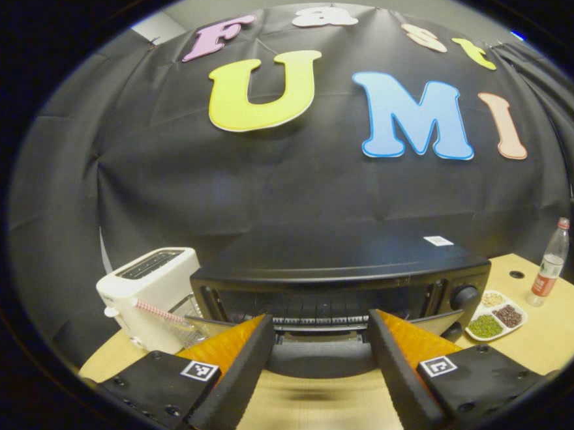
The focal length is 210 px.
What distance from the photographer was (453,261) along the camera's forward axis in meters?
0.17

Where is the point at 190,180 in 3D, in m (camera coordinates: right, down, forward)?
(-0.278, -0.111, 0.543)

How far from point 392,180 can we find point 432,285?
0.37m

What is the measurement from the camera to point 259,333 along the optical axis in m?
0.11

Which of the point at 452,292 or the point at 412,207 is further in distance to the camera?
the point at 412,207

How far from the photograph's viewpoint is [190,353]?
80 mm

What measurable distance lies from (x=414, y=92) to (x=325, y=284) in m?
0.63

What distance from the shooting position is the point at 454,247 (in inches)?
7.96

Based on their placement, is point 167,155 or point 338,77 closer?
point 338,77

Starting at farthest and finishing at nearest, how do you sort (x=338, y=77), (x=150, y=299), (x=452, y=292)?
(x=338, y=77)
(x=150, y=299)
(x=452, y=292)

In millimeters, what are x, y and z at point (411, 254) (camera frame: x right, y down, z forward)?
(144, 51, 207)

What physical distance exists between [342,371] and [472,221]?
2.012 feet

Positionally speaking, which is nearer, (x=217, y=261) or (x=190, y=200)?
(x=217, y=261)

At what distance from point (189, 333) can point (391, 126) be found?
675 millimetres

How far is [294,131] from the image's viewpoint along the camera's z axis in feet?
1.59

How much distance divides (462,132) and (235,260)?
2.244 feet

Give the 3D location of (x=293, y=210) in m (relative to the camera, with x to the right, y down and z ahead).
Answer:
(0.017, -0.014, 0.517)

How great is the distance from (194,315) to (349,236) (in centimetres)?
33.2

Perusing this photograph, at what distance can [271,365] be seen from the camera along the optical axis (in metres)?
0.12

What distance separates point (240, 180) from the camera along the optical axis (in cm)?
52.4

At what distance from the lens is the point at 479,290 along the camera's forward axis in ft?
0.49

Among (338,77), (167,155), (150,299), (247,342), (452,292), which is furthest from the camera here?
(167,155)

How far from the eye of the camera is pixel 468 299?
13.9 cm
